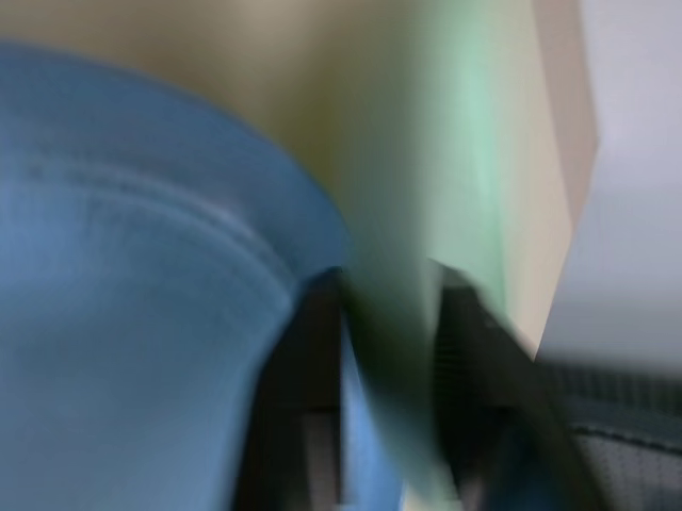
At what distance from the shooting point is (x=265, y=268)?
12.2cm

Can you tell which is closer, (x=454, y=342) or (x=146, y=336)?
(x=454, y=342)

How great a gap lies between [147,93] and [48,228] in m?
0.039

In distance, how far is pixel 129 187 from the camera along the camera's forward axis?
0.101 metres

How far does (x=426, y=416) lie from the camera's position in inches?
2.85

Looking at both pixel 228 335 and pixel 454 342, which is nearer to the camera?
pixel 454 342

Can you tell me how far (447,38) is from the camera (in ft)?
0.467

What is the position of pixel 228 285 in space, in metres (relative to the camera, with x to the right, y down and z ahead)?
(-0.031, 0.009, 0.121)

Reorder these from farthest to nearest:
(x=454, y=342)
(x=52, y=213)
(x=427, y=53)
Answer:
(x=427, y=53) > (x=52, y=213) > (x=454, y=342)

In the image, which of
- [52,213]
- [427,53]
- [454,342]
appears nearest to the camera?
[454,342]

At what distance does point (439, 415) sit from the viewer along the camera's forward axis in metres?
0.071

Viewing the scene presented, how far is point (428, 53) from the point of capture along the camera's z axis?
135mm

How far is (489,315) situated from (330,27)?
0.440ft

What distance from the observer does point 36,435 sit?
0.317ft

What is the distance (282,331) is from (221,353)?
0.197ft

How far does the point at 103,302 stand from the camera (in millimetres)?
103

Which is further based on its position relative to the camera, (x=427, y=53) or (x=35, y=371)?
(x=427, y=53)

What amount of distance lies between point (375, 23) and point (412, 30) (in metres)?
0.014

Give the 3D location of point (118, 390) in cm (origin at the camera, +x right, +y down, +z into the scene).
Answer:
(-5.4, 3.4, 10.5)

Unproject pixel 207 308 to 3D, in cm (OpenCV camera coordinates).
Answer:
(-3.6, 1.5, 12.0)

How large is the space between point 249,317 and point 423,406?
2.68 inches

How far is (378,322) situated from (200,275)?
61 mm

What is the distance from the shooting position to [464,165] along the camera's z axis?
5.66 inches
